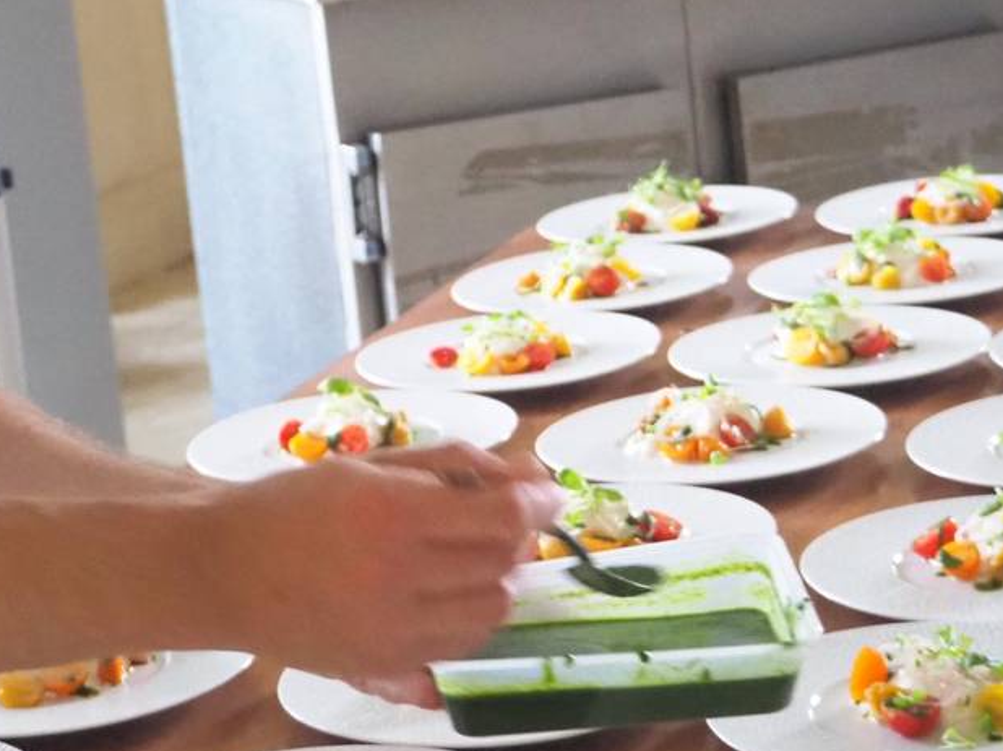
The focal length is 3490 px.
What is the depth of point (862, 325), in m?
3.02
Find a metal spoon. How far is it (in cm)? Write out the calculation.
Location: (609, 575)
Edges: (549, 531), (651, 591)
Size in pixels = √((651 − 549)² + (591 − 531)²) = 118 px
Real size ≈ 6.6 cm
Depth = focal length × real size ÷ size in pixels = 3490 × 6.6 ÷ 118 = 195.2 cm
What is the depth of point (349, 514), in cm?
182.9
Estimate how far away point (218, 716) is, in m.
2.34
